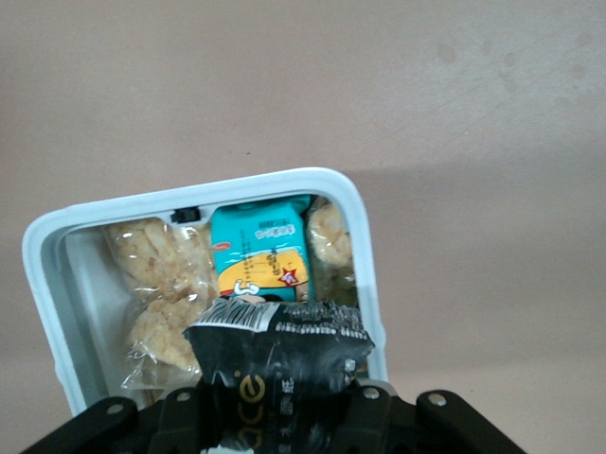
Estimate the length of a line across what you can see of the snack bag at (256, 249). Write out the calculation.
Actual size ~ 4.8 cm
Edge pixels: (213, 251), (306, 248)
Apparent size = sqrt((306 - 213)**2 + (251 - 248)**2) = 93 px
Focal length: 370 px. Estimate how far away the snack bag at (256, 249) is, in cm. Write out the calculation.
Distance from the camera = focal length * actual size / apparent size = 370 * 4.8 / 93 = 19.1 cm
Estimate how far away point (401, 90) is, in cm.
25.6
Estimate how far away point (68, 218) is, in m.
0.159
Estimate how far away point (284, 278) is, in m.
0.182
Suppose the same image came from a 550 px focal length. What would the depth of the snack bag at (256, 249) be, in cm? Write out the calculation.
Distance from the camera = focal length * actual size / apparent size = 550 * 4.8 / 93 = 28.4 cm
